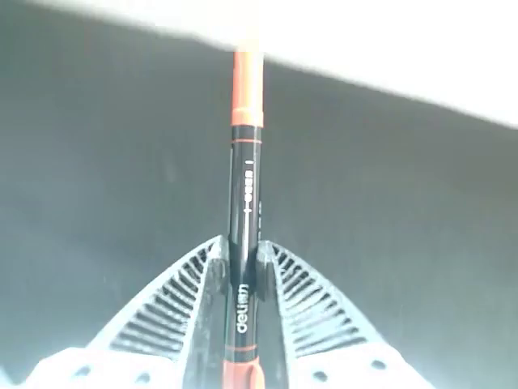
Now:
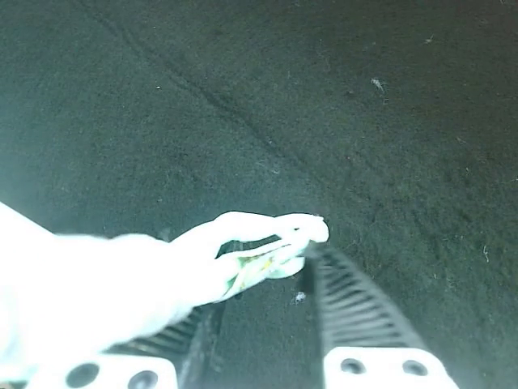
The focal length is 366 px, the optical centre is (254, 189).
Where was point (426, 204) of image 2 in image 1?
hidden
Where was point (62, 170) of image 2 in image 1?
out of view
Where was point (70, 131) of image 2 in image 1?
out of view
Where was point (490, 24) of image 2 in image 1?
hidden
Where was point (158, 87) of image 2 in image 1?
out of view
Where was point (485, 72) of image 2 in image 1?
hidden
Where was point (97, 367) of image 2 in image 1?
on the gripper
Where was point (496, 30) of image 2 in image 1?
hidden
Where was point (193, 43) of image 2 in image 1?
out of view
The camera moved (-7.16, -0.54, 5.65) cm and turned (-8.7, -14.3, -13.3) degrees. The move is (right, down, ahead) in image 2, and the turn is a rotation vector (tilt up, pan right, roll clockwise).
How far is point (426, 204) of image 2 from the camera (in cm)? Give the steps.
In image 1: hidden, so can't triangulate
Depth by eye ≈ 22.6 cm
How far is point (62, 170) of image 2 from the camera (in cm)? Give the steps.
In image 1: out of view, so can't triangulate
Depth by eye ≈ 23.5 cm
